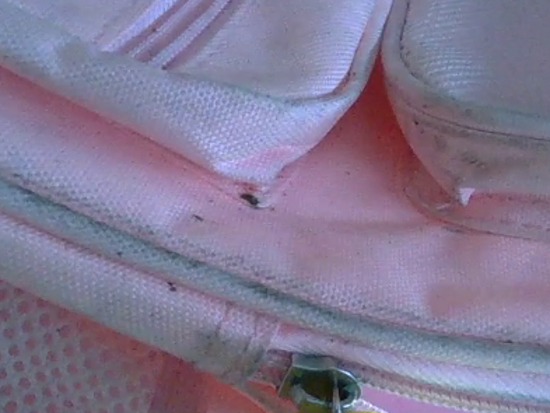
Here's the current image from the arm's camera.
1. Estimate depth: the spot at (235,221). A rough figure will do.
Close to 0.10 m.
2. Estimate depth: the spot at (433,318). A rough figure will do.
Close to 0.10 m.
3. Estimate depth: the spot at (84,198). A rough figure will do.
Close to 0.09 m.
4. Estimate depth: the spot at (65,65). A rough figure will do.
Close to 0.10 m.
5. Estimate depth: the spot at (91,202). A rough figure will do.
Close to 0.09 m.
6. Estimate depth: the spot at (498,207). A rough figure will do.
Close to 0.11 m.
